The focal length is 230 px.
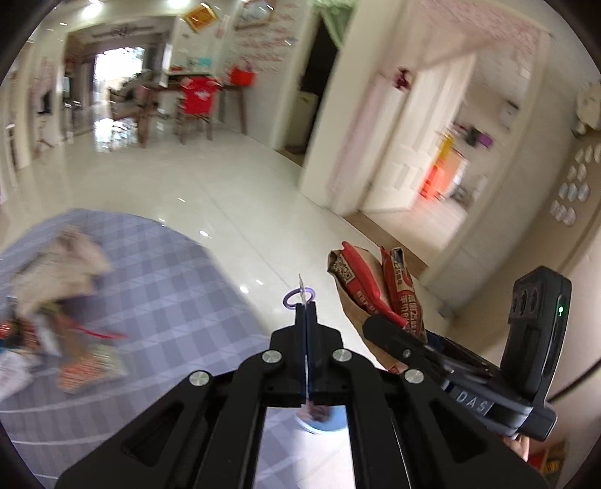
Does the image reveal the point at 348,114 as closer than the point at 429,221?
Yes

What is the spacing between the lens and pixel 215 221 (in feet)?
4.473

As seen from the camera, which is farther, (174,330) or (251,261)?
(251,261)

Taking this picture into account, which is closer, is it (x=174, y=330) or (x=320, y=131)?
(x=174, y=330)

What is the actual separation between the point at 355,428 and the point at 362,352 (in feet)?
3.422

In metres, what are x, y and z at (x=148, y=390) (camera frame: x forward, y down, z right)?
(0.137, 0.117, -0.130)

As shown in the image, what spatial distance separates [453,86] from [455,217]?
1943 mm

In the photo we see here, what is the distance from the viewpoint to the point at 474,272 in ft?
3.662

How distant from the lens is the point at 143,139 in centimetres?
192.9

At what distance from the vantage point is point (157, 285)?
0.216 meters

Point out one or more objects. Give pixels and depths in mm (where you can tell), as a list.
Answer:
- purple ring [299, 297]
- checked mat [177, 271]: 237 mm

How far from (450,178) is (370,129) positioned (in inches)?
89.59

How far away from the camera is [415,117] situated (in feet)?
4.596

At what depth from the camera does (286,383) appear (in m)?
0.070

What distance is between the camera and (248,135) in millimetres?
2773

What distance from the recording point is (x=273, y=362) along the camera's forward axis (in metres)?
0.076

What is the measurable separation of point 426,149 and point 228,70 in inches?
105.23

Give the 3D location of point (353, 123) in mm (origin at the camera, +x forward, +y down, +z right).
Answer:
(1336, -843, 336)
